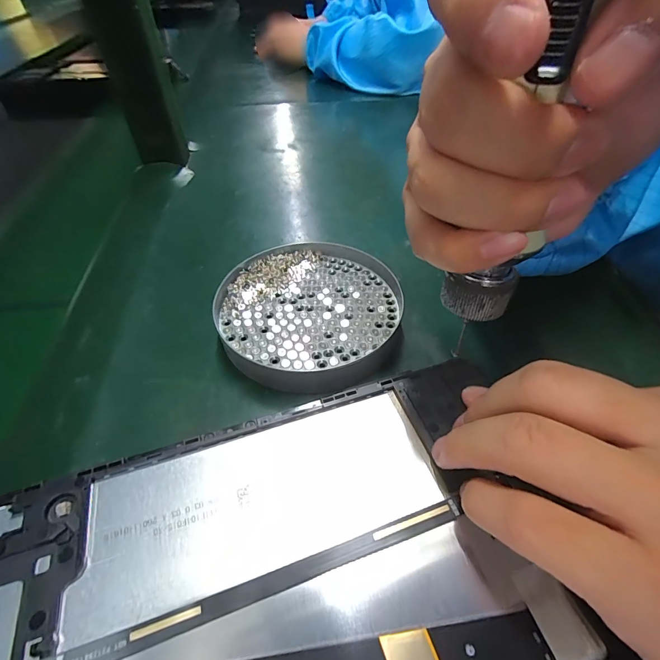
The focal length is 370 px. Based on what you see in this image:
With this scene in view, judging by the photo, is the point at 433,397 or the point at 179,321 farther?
the point at 179,321

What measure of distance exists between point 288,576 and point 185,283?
207 millimetres

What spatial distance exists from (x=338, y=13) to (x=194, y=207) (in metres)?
0.820

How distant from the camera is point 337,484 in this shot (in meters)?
0.148

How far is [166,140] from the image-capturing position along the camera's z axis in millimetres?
383

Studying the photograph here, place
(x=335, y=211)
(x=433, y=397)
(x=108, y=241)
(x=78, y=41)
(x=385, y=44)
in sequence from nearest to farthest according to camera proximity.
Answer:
(x=433, y=397), (x=108, y=241), (x=335, y=211), (x=385, y=44), (x=78, y=41)

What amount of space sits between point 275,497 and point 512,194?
0.431 feet

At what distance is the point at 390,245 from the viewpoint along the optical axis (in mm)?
300

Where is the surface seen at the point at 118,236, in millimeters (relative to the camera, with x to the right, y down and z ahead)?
(-173, -76, 303)

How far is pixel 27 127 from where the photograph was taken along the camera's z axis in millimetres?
603

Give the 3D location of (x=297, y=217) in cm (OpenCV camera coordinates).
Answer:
(-2.8, -9.9, 32.8)

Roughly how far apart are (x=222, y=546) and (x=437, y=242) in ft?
0.422

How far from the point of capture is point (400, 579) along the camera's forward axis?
123 millimetres

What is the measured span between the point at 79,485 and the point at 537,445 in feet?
0.529

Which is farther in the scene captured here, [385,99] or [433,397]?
[385,99]

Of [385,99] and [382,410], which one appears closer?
[382,410]

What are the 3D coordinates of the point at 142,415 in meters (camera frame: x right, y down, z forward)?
(-0.098, 0.045, 0.194)

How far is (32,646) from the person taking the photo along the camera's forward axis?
110mm

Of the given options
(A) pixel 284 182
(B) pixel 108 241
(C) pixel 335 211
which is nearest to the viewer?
(B) pixel 108 241

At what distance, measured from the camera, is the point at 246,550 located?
13.0 centimetres

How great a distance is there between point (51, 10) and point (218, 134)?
1.629 meters

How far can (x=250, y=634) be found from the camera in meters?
0.114

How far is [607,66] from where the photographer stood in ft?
0.282
